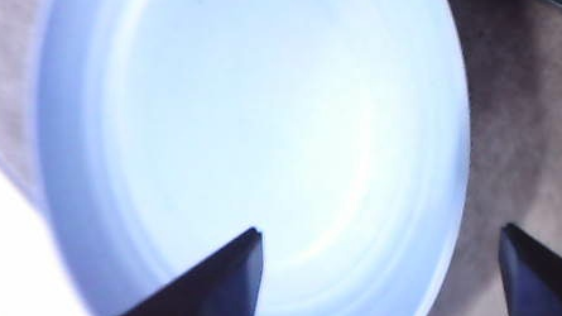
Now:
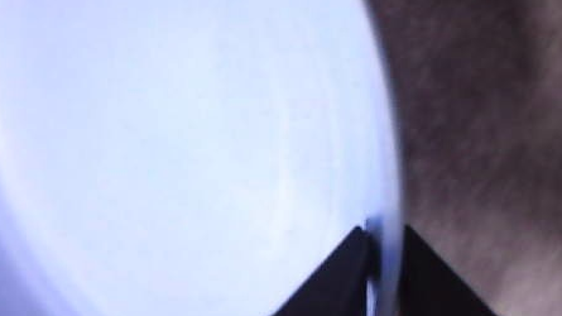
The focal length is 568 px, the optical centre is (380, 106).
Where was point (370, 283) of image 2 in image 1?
moved
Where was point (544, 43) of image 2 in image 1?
[538, 68]
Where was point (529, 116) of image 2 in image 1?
[529, 122]
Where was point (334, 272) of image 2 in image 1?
on the gripper
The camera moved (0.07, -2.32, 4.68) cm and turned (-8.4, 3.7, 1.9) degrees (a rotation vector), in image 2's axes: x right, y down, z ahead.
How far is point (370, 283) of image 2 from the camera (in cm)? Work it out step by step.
In image 1: it moved, so can't triangulate
Estimated depth ≈ 11.1 cm
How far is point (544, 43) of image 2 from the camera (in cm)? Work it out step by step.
In image 1: (538, 68)
Lens distortion: small
With the camera's turn undone = (538, 68) rotated by (8.4, -3.7, -1.9) degrees = (499, -21)
Parallax in y = -21 − 43 = -64 px
Pixels from centre = -21 − 106 = -127 px
Depth = (focal length × move down − pixels from centre × move ahead) ÷ parallax = (568 × (-2.32) − (-127) × 4.68) ÷ (-64) = (-1317.76 − (-594.36)) ÷ (-64) = -723.4 ÷ (-64) = 11.3 cm
